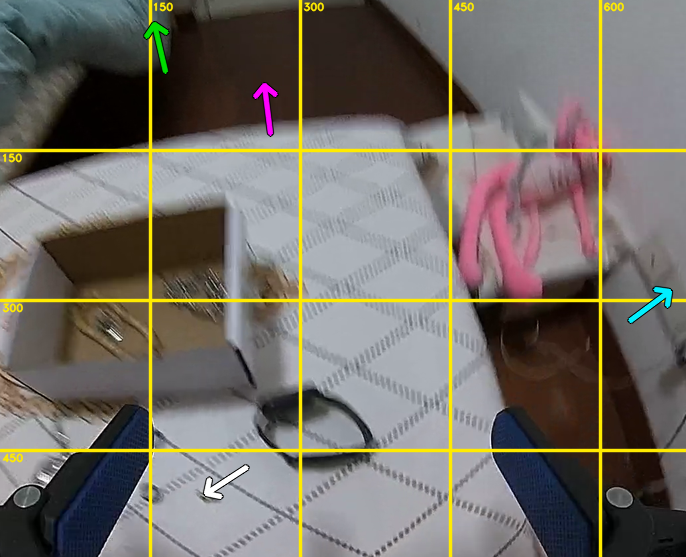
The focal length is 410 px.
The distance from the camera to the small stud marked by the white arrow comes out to 237 mm.
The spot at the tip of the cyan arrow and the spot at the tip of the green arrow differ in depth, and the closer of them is the spot at the tip of the cyan arrow.
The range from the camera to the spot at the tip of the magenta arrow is 1359 mm.
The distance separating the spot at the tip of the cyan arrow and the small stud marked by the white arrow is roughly 756 mm.
